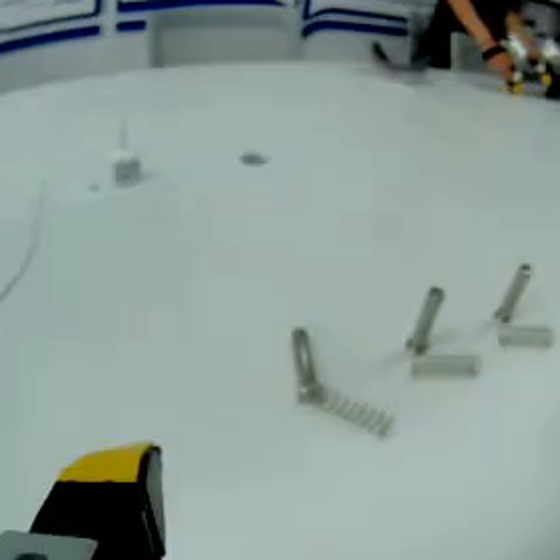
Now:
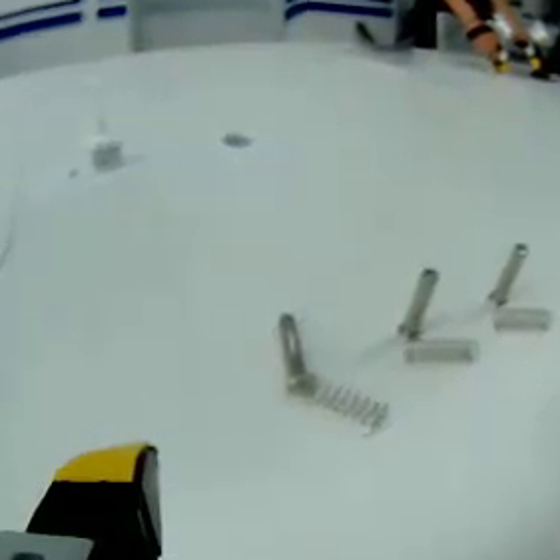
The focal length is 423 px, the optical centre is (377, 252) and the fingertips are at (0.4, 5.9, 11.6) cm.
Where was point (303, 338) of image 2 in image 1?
[315, 351]
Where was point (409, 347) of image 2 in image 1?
[415, 361]
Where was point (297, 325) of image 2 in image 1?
[309, 339]
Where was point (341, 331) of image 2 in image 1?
[352, 344]
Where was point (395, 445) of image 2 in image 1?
[402, 454]
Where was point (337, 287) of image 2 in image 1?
[348, 303]
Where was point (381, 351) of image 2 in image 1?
[389, 364]
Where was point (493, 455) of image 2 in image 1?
[495, 464]
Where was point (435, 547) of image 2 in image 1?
[437, 550]
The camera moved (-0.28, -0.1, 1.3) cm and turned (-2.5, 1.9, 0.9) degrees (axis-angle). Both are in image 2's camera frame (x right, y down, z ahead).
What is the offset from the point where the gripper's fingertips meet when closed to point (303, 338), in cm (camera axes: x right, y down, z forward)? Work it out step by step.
Match in image 1: (315, 351)
Lens distortion: small
With the camera's turn undone = (315, 351) rotated by (2.5, -1.9, -0.9) degrees = (303, 333)
Disparity in y = 333 − 338 = -5 px, too small to triangulate
Depth by eye ≈ 28.6 cm
Right of the camera ≈ -5.1 cm
Down from the camera ≈ 6.0 cm
Offset = (right, down, depth) − fingertips = (-5.1, 6.0, 28.6) − (0.4, 5.9, 11.6) = (-5.5, 0.1, 17.0) cm
Would closing now pinch that exact spot? no
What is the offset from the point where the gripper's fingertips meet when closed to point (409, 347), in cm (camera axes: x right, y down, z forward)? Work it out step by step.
Match in image 1: (415, 361)
Lens distortion: small
With the camera's turn undone = (415, 361) rotated by (2.5, -1.9, -0.9) degrees = (402, 341)
Disparity in x = 402 − 409 = -7 px, too small to triangulate
Depth by eye ≈ 28.9 cm
Right of the camera = (x − centre x) × depth / focal length = (409 − 377) × 28.9 / 423 = 2.2 cm
Down from the camera = (y − centre y) × depth / focal length = (347 − 252) × 28.9 / 423 = 6.5 cm
Offset = (right, down, depth) − fingertips = (2.2, 6.5, 28.9) − (0.4, 5.9, 11.6) = (1.8, 0.6, 17.3) cm
Would closing now pinch that exact spot? no
